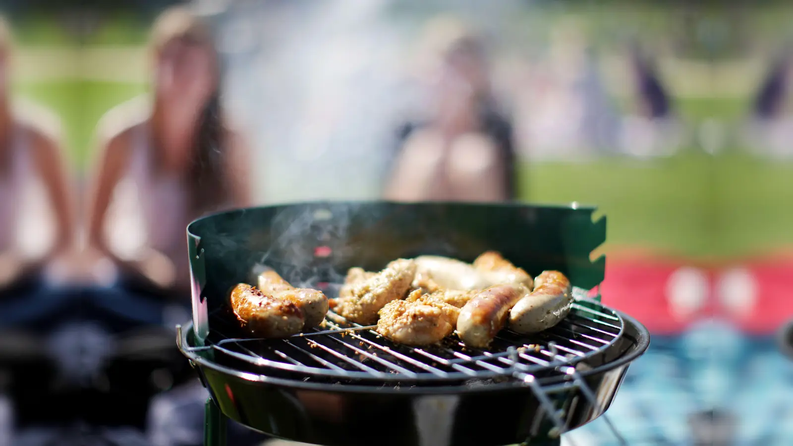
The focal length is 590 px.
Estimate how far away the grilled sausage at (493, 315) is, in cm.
220.7
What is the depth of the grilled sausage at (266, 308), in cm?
227.0
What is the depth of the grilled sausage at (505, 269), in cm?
286.4
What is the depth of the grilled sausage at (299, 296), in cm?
241.4
